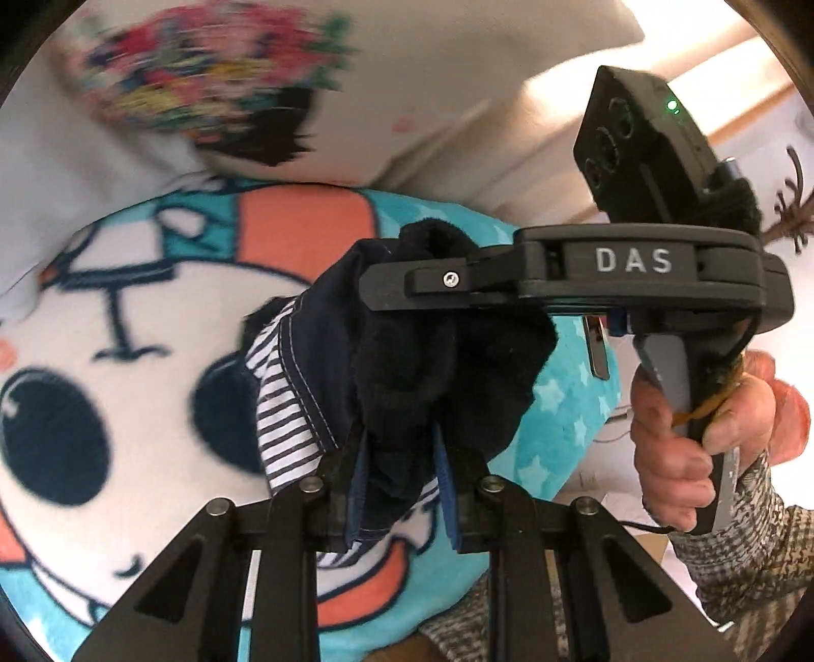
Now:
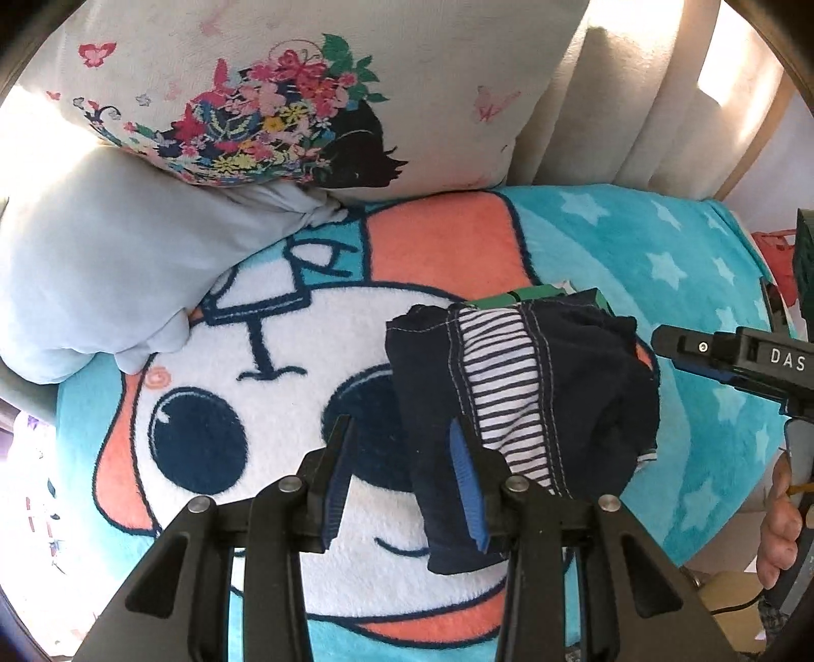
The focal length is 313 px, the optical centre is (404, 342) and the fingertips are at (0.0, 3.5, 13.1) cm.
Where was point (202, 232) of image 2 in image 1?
[80, 173]
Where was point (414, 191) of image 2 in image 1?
[293, 176]
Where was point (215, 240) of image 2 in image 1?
[90, 185]
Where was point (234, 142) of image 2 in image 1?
[170, 76]
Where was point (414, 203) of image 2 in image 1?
[287, 188]
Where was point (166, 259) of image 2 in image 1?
[36, 198]
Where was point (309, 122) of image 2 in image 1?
[257, 83]
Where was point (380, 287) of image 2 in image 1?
[245, 268]
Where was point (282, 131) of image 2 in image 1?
[225, 82]
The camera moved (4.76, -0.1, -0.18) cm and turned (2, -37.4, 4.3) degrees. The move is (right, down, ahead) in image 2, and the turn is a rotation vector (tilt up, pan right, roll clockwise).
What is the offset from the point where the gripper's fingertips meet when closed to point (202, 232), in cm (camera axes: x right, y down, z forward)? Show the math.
Same point in image 1: (80, 173)
Lens distortion: too large to triangulate
Estimated depth ~ 19.2 cm
Right of the camera ~ -15.5 cm
Down from the camera ~ -8.4 cm
From the fingertips = (right, down, depth) - fingertips = (-15.5, -8.4, 19.2) - (0.0, 3.5, 13.1) = (-15.5, -11.9, 6.1) cm
Would closing now pinch that exact spot? no
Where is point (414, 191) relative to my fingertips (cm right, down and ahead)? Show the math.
Same point in image 1: (293, 176)
Lens distortion: too large to triangulate
Estimated depth ~ 25.1 cm
Right of the camera ~ 0.9 cm
Down from the camera ~ -13.2 cm
From the fingertips = (right, down, depth) - fingertips = (0.9, -13.2, 25.1) - (0.0, 3.5, 13.1) = (0.9, -16.7, 12.0) cm
Would closing now pinch that exact spot? no
